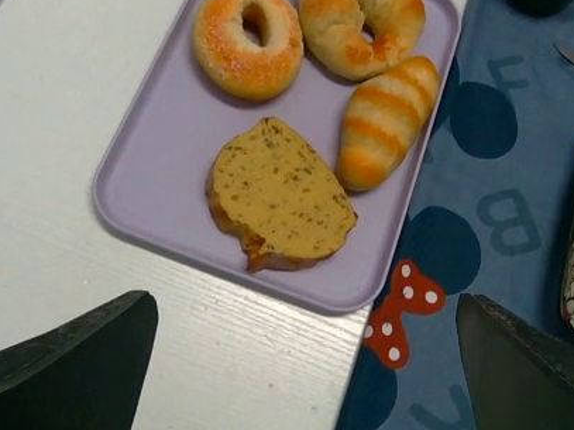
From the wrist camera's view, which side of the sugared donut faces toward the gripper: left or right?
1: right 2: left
1
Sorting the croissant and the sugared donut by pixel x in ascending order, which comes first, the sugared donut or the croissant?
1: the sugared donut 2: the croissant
1
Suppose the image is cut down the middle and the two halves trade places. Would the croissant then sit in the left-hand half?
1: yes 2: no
1
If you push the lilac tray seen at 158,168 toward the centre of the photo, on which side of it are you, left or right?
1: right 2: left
2
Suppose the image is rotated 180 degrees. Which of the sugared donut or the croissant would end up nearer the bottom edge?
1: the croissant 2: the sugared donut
2
